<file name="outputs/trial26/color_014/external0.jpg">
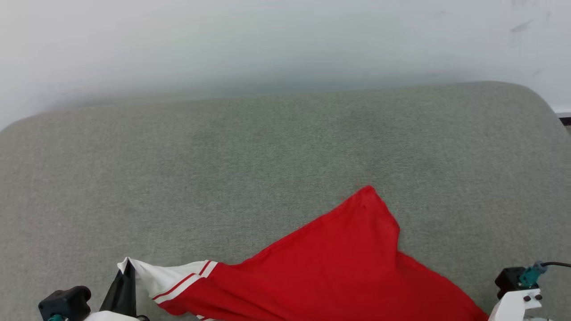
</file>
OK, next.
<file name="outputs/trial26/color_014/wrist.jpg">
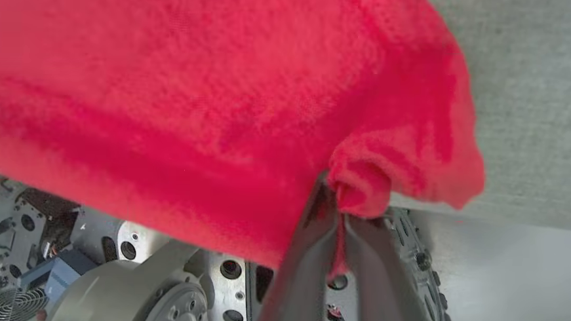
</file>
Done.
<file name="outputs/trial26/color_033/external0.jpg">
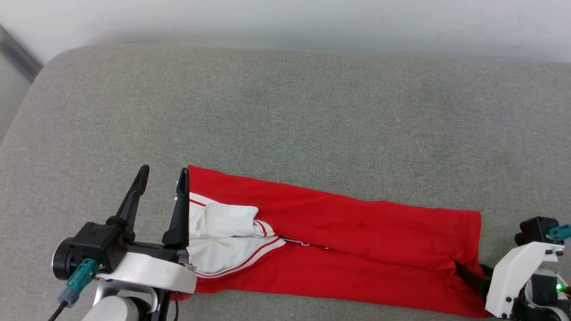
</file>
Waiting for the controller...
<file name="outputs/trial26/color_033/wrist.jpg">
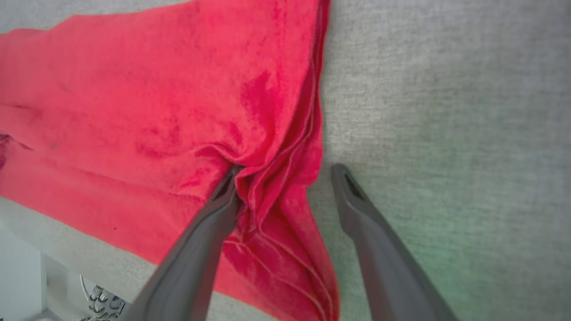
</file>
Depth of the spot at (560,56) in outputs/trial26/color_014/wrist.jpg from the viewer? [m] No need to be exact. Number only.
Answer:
0.07
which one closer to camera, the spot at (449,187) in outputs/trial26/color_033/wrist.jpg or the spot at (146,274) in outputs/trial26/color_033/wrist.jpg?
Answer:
spot at (449,187) in outputs/trial26/color_033/wrist.jpg
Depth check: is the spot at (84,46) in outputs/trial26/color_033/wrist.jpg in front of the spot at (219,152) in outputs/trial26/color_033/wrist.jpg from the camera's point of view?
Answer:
No.
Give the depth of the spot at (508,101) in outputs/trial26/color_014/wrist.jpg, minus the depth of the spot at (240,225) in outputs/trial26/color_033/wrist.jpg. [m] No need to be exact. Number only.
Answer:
-0.02
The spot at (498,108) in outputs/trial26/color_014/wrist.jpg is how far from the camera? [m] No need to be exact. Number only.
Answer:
0.09
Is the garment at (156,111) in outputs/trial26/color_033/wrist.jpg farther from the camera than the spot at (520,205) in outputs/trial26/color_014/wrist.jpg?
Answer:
Yes.
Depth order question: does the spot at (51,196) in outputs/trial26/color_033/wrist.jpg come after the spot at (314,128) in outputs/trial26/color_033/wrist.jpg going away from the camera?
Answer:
Yes.
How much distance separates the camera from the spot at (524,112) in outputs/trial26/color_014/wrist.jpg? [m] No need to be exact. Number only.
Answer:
0.08
